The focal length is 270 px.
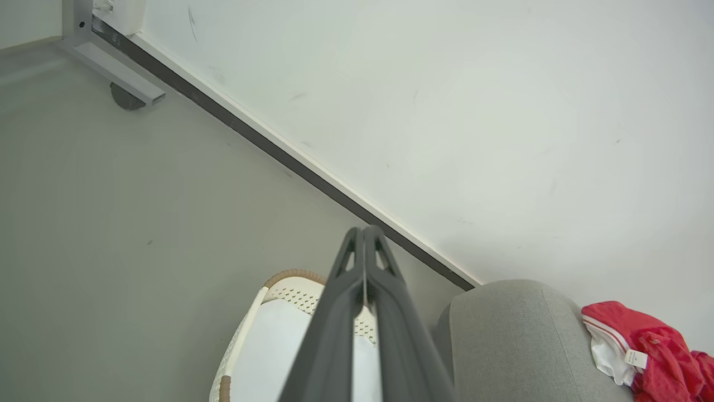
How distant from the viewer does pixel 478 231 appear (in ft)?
2.694

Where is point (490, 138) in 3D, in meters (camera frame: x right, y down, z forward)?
(0.310, -0.175, 0.638)

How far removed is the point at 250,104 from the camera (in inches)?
26.70

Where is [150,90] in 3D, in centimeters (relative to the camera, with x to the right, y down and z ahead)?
(-41.9, -24.9, 53.7)

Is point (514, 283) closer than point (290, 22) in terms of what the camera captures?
No

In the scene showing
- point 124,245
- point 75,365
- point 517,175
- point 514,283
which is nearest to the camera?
point 75,365

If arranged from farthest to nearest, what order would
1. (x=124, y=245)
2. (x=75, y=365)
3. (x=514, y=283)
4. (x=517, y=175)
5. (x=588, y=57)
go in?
(x=517, y=175) → (x=514, y=283) → (x=588, y=57) → (x=124, y=245) → (x=75, y=365)

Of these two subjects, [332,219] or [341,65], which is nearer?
[341,65]

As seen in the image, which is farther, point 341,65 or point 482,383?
point 341,65

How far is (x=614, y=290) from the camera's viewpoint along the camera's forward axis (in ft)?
2.889

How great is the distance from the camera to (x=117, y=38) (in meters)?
0.599

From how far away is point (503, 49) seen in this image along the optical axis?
523 mm

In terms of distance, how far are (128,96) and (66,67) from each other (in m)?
0.144

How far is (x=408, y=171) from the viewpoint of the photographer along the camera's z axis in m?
0.731

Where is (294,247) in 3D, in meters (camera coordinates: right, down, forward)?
(-0.151, 0.080, 0.649)

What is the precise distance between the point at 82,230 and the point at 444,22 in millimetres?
721

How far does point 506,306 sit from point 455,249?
0.313 meters

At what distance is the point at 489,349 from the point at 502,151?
0.446m

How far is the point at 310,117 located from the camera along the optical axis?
0.677m

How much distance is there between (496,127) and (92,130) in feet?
2.733

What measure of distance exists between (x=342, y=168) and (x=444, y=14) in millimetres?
410

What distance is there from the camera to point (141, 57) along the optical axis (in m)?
0.626

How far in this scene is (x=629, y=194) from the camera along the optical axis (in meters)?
0.665
